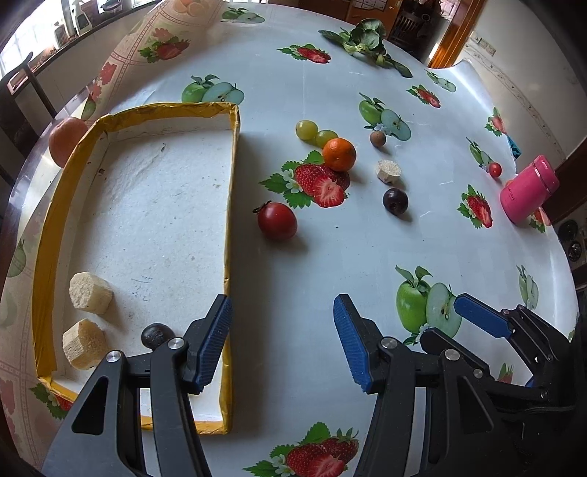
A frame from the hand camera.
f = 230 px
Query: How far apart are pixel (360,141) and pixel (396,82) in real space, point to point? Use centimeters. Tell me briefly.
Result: Pixel (360,141) and pixel (396,82) are 22.8 centimeters apart.
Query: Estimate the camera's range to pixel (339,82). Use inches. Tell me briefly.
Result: Pixel (339,82) sits 11.1 inches from the camera.
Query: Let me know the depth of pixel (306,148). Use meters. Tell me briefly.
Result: Along the camera's viewing axis, pixel (306,148) is 0.243 meters out.
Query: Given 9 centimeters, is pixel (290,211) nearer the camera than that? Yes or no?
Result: No.
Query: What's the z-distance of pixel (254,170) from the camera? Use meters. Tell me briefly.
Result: Looking through the camera, pixel (254,170) is about 0.223 meters away.
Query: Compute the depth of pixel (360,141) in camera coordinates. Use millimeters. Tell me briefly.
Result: From where the picture was taken, pixel (360,141) is about 259 millimeters away.
